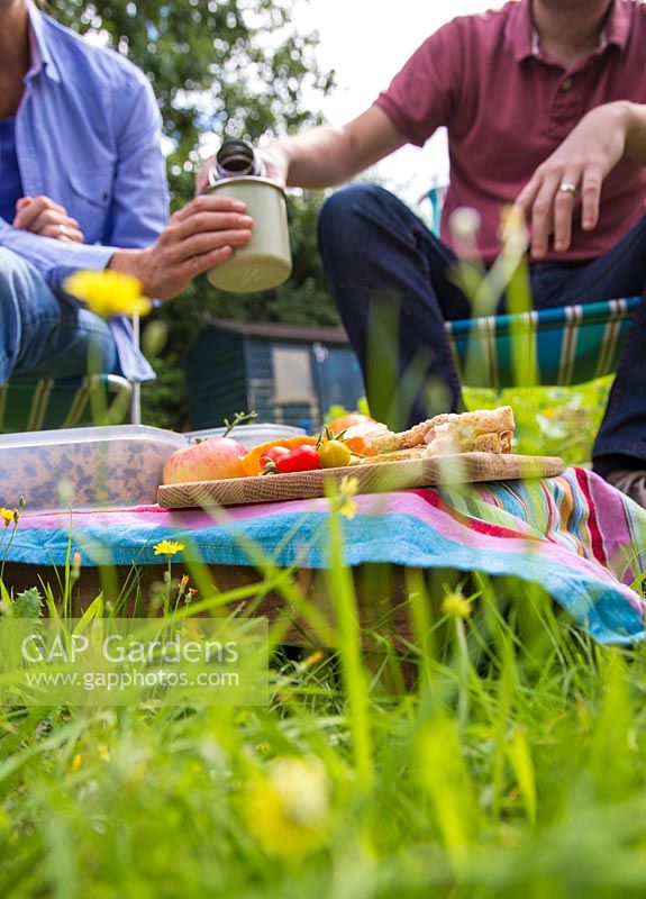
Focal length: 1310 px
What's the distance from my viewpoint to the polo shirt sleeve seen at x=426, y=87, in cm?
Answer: 172.3cm
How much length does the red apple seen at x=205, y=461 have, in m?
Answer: 0.078m
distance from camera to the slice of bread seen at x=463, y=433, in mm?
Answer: 1063mm
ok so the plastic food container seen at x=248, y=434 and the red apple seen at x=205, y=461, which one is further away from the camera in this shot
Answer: the plastic food container
